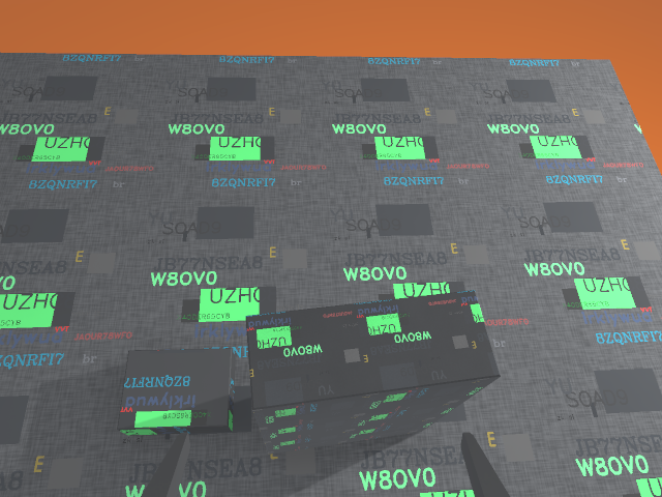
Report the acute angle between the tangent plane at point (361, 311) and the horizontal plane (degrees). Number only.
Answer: 0
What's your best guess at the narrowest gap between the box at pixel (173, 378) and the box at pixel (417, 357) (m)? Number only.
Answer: 0.025
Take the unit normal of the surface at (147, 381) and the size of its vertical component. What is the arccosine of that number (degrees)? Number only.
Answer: 0
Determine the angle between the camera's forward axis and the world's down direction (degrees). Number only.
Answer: 28
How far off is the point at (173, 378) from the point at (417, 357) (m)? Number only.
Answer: 0.226
